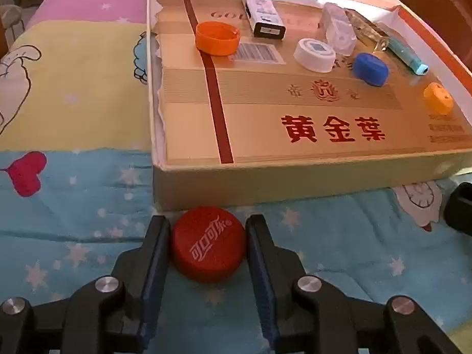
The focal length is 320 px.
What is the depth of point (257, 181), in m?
0.12
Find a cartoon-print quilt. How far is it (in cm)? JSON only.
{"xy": [40, 195], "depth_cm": 12.6}
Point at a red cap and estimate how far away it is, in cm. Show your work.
Pixel: (208, 239)
Edges: (208, 206), (208, 282)
Span in pixels = 282 - 206 = 76 px
Physical span ≈ 2.9 cm
Depth = focal length · physical span / span in pixels = 320 · 2.9 / 76 = 12.2 cm
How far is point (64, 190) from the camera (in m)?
0.13
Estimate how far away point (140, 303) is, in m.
0.07
